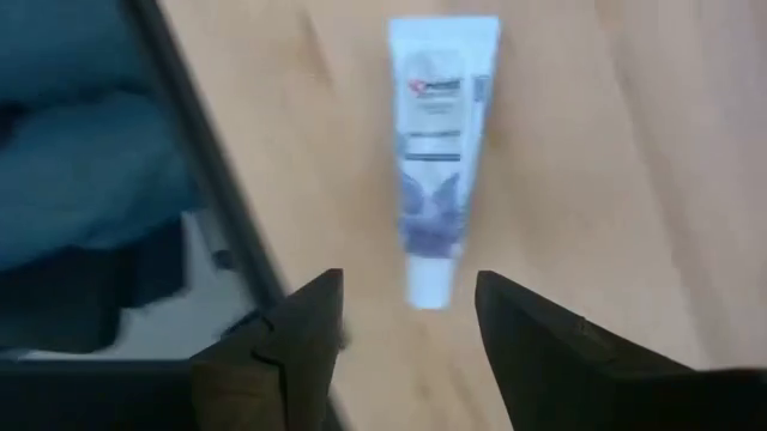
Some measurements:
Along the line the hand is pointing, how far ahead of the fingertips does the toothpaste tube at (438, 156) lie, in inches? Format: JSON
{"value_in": 1.5}
